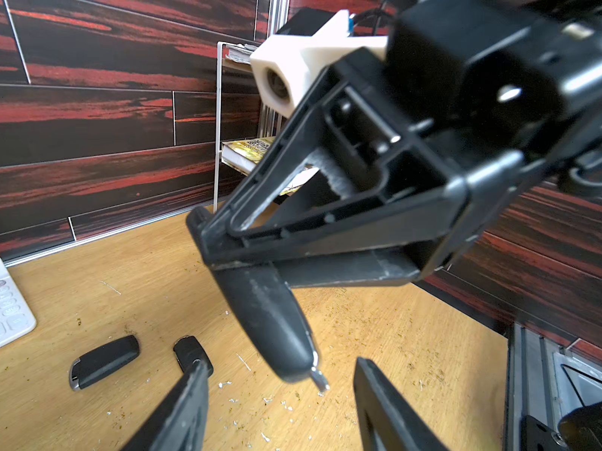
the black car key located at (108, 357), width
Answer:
approx. 3.8 centimetres
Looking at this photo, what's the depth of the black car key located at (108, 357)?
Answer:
approx. 32.3 centimetres
